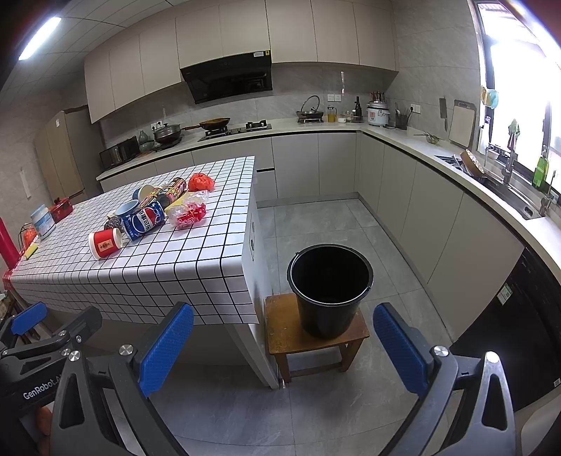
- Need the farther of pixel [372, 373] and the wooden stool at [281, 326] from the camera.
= pixel [372, 373]
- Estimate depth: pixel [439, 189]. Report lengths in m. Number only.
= 0.960
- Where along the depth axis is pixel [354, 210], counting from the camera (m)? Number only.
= 2.139
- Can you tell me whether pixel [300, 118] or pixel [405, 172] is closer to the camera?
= pixel [405, 172]
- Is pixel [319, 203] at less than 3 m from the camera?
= yes
